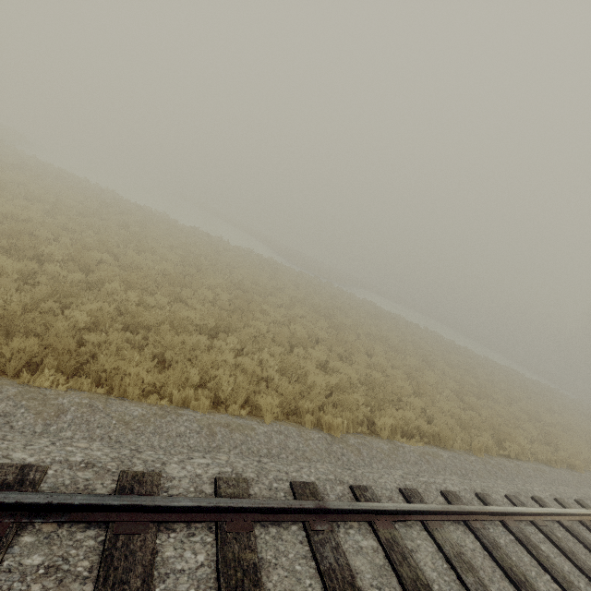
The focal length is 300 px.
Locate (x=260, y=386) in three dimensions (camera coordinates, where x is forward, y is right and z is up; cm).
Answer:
(706, -83, -217)

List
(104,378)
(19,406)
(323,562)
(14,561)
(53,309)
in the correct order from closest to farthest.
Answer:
(14,561) < (323,562) < (19,406) < (104,378) < (53,309)

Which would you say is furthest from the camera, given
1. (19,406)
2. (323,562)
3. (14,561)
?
(19,406)

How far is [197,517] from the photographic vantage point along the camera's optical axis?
3096 mm

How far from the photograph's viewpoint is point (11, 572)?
87.4 inches

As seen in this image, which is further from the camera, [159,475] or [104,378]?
[104,378]

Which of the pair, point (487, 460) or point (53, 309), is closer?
point (53, 309)

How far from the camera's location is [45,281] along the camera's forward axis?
6926 mm

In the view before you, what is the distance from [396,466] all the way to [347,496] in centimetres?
201

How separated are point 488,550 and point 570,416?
74.3 feet

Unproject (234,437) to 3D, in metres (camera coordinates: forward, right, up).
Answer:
(4.72, -0.98, -2.26)

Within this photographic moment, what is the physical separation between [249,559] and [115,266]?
9.80 meters

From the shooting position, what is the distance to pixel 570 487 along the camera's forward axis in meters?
8.87

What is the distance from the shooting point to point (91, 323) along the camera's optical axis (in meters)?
6.47

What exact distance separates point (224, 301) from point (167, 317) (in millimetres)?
3661

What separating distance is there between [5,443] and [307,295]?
17.0m

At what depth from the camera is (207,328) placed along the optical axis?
8.81 meters

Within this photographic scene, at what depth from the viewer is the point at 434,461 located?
6.77 meters

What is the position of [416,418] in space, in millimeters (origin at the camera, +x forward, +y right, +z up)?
(9250, 3801, -3859)

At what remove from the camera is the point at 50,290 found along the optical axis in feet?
21.5
